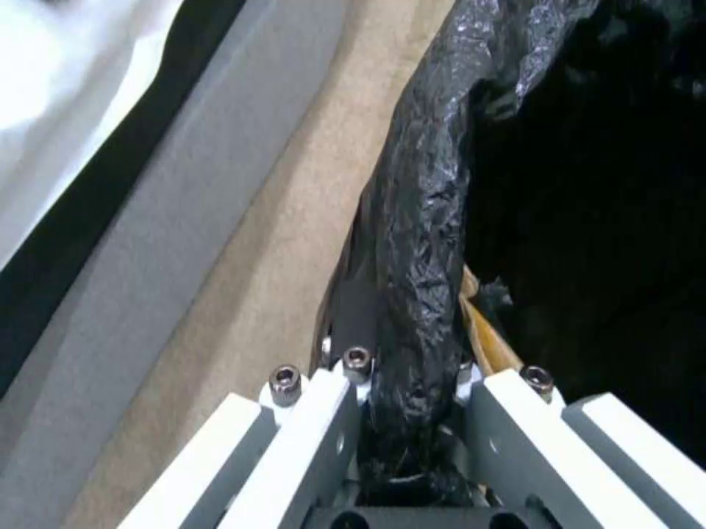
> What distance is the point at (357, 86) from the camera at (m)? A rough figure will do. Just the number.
0.67
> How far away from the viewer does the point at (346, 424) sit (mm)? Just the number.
91
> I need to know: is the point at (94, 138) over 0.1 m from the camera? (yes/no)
yes
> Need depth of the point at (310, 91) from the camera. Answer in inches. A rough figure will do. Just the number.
26
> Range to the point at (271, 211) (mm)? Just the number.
579
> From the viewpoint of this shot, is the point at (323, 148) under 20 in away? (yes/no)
no
